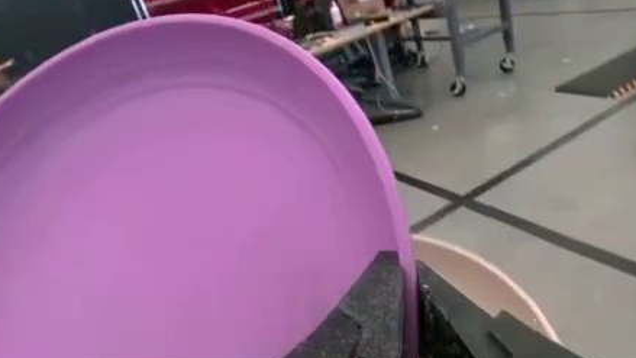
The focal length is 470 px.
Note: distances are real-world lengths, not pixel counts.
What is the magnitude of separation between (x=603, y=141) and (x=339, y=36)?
5.332 feet

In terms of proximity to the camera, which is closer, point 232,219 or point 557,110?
point 232,219

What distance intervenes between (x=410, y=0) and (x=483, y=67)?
78.7 cm

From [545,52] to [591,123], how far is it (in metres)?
1.458

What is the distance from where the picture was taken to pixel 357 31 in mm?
2999

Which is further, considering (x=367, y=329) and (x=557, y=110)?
(x=557, y=110)

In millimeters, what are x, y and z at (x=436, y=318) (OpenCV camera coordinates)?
(20, 23, 76)

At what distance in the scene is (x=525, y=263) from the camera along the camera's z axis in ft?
5.240

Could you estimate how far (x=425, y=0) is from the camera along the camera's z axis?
338.8 cm

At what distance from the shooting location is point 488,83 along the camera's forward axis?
131.56 inches

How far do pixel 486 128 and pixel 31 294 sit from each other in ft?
9.057

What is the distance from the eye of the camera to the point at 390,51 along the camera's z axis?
13.066ft

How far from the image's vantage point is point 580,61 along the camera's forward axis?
3.190m

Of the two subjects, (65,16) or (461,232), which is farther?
(65,16)

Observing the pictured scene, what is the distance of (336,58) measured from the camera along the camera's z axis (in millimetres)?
3784

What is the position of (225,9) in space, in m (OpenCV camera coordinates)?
(-0.719, -1.329, 3.762)

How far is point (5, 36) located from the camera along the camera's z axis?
3.541 meters
